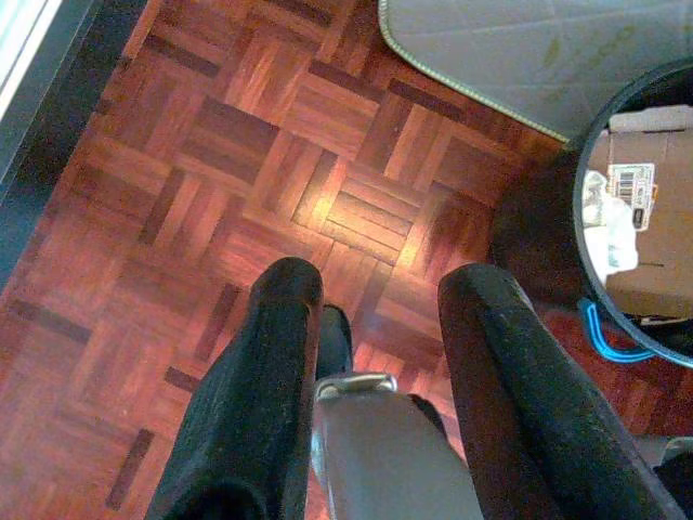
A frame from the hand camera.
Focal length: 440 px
For this image, is the camera closer to pixel column 131, row 496 or not, when compared with pixel column 468, row 296?
Answer:
nope
Camera distance of the parquet floor at column 195, row 183 in cm?
Answer:
roughly 66 centimeters
Which lies at a shorter distance from the camera: pixel column 436, row 192 or pixel column 340, row 399?
Answer:
pixel column 340, row 399
Report the depth value at pixel column 449, row 255. (Unit: cm)
Answer:
roughly 68 centimeters
Less than 35 centimeters between the lens and pixel column 97, row 38?
Answer:
nope
